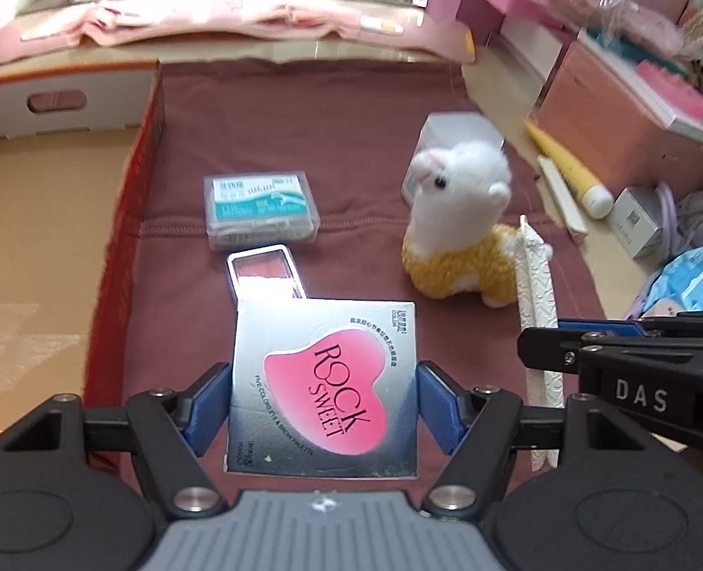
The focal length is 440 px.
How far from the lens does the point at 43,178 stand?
318mm

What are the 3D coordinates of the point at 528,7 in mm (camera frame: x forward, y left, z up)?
(522, -270, 406)

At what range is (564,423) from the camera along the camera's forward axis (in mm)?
85

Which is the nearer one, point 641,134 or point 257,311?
point 257,311

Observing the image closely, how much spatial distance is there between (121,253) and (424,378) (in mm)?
199

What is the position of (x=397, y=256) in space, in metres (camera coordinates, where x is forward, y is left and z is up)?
(0.340, -0.035, 0.022)

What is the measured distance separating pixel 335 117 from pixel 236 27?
255mm

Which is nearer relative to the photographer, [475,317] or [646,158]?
[475,317]

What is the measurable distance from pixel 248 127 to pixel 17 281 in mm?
257

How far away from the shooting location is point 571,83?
45.5cm

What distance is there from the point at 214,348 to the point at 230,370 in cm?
13.2

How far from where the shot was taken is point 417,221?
286mm

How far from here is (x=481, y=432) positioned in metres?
0.084

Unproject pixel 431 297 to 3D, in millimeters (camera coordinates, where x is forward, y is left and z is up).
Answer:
(317, -58, -9)

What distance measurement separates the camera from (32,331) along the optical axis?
0.243 m

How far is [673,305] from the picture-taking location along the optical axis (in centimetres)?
31.1

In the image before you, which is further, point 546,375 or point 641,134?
point 641,134

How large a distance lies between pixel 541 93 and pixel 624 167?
219 mm

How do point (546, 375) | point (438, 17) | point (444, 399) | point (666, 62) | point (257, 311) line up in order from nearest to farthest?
point (444, 399), point (257, 311), point (546, 375), point (666, 62), point (438, 17)

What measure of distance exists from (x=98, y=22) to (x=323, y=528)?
0.722 meters

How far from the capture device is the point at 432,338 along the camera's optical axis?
1.007 feet

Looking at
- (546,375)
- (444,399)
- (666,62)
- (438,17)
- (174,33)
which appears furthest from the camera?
(438,17)

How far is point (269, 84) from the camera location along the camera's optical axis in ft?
1.491
